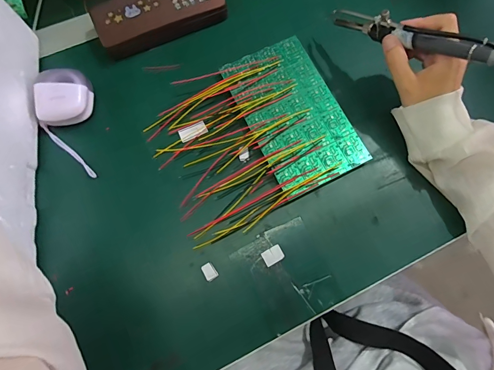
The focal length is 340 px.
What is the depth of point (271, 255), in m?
0.336
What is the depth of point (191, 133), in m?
0.376
